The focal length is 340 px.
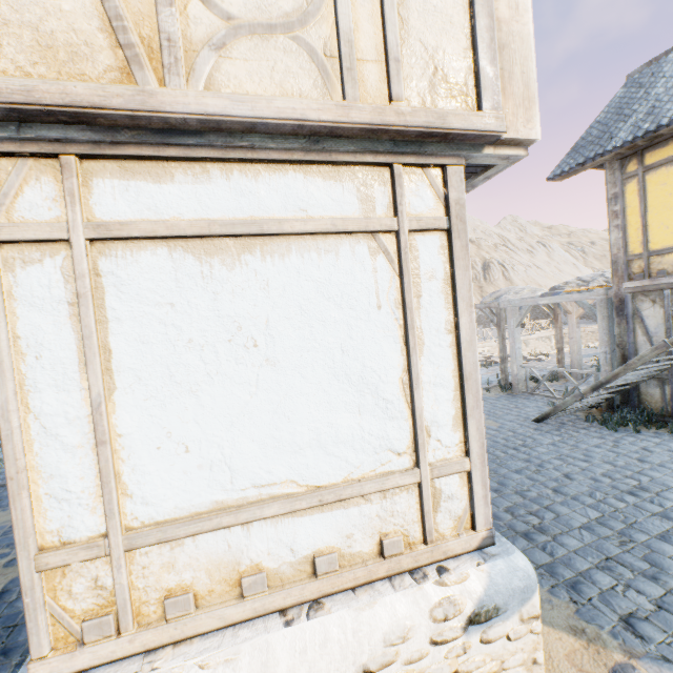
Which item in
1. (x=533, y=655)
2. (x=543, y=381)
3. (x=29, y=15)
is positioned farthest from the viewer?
(x=543, y=381)

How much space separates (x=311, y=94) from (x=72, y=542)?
2960 millimetres

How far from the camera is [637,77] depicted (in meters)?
8.95

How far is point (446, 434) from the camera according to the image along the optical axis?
252 centimetres

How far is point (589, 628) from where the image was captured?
114 inches

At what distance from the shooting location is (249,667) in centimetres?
192

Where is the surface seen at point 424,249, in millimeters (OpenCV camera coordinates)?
(640, -632, 2451)

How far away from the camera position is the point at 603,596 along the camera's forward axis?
318cm

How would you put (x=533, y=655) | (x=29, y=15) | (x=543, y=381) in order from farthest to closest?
1. (x=543, y=381)
2. (x=533, y=655)
3. (x=29, y=15)

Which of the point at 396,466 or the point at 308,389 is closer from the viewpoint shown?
the point at 308,389

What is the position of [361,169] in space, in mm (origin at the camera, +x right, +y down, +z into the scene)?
(170, -1149, 2320)

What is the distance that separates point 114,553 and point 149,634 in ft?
1.76

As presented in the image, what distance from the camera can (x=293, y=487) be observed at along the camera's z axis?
223 cm

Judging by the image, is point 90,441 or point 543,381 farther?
point 543,381

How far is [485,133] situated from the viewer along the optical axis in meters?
2.29

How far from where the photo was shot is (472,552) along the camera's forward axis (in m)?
2.53

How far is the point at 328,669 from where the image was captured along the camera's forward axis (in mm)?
2018

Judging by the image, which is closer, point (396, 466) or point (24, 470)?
point (24, 470)

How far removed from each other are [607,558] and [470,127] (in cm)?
452

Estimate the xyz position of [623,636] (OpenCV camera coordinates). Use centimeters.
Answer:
(237, 249, 279)

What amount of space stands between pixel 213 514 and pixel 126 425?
76cm

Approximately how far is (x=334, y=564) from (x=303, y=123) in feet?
9.20

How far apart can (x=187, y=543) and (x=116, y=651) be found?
0.66m
